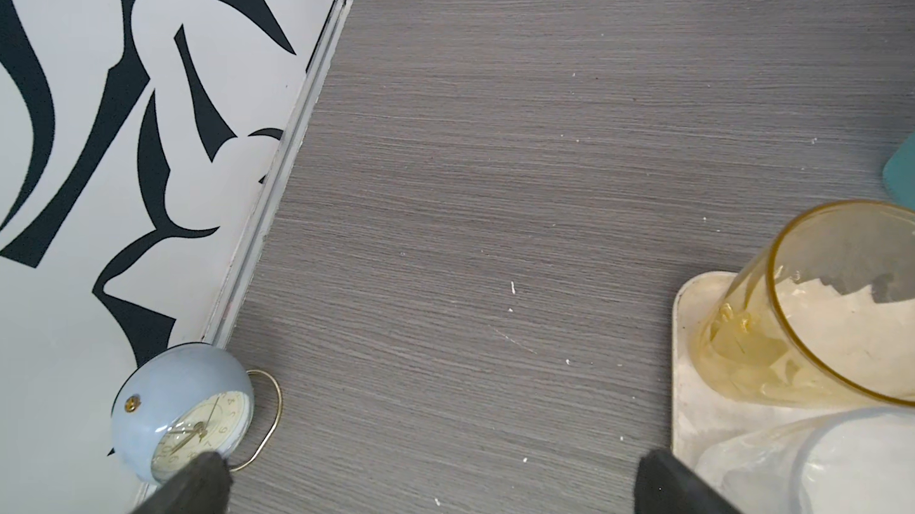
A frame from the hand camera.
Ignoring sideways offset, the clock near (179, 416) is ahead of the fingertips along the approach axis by 5.2 in.
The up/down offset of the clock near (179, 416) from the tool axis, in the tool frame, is 5.1 in down.
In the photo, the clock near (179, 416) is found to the left of the gripper.
